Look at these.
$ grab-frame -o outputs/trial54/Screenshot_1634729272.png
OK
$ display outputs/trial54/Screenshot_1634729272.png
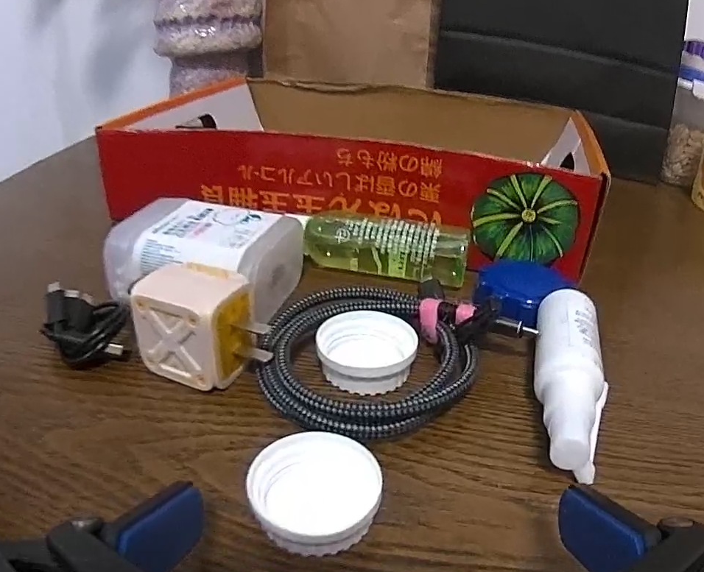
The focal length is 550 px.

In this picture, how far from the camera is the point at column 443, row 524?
16.2 centimetres
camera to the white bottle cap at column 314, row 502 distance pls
15.1 centimetres
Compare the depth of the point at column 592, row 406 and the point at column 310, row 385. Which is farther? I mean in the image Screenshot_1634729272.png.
the point at column 310, row 385
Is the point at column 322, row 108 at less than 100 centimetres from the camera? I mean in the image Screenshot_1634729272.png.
yep
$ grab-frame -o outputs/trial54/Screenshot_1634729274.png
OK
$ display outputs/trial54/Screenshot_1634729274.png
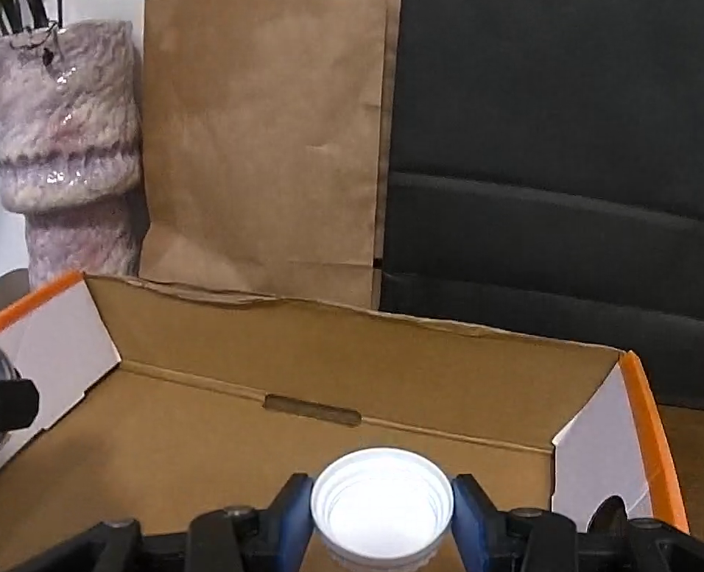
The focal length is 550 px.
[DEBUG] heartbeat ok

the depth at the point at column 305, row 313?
29.0 centimetres
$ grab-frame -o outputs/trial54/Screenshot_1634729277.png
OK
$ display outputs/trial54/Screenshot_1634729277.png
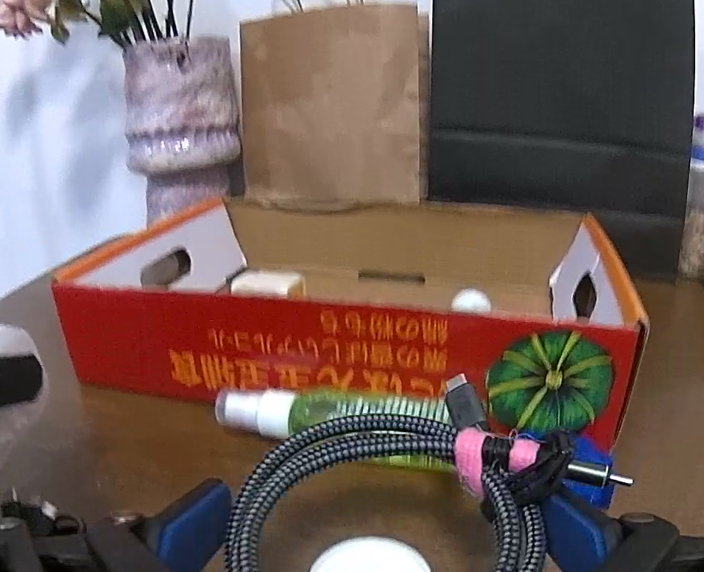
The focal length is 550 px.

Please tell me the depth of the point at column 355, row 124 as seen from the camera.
55.8 centimetres
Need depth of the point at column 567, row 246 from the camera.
42.8 centimetres
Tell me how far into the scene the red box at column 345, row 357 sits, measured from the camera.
25.9 centimetres
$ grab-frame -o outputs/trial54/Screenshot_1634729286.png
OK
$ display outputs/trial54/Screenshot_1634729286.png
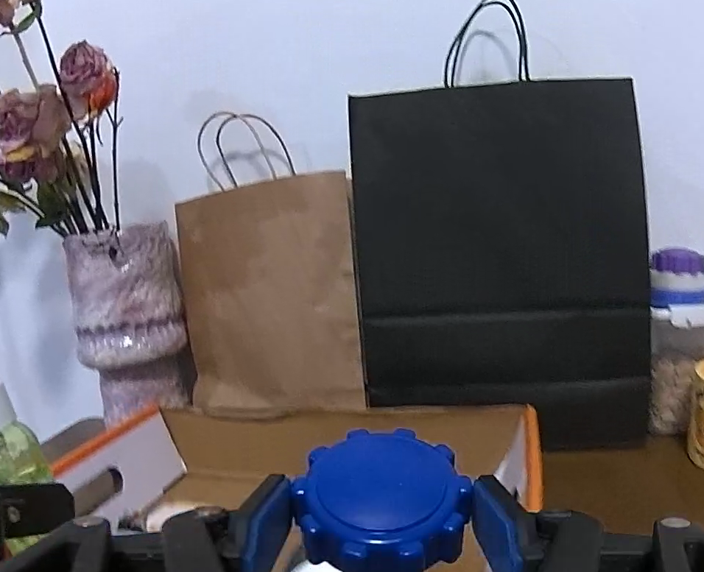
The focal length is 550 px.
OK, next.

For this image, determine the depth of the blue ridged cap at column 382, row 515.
12.4 centimetres
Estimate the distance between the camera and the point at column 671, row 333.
42.5 centimetres
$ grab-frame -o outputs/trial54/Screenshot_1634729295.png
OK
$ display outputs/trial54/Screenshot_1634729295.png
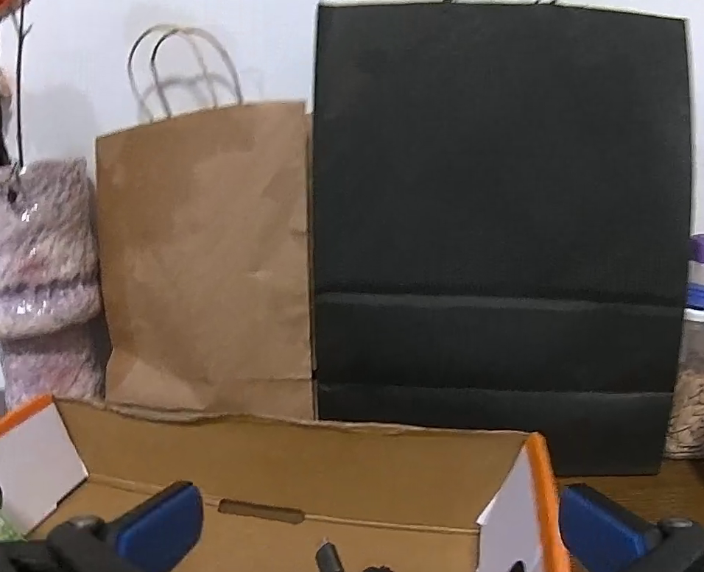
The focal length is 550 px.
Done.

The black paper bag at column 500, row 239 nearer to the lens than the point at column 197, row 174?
yep
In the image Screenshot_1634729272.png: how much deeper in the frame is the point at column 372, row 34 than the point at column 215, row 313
37.8 centimetres
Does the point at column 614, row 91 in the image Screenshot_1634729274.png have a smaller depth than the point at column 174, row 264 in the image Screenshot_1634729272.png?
nope
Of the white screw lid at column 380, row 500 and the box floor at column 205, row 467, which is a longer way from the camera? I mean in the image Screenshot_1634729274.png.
the box floor
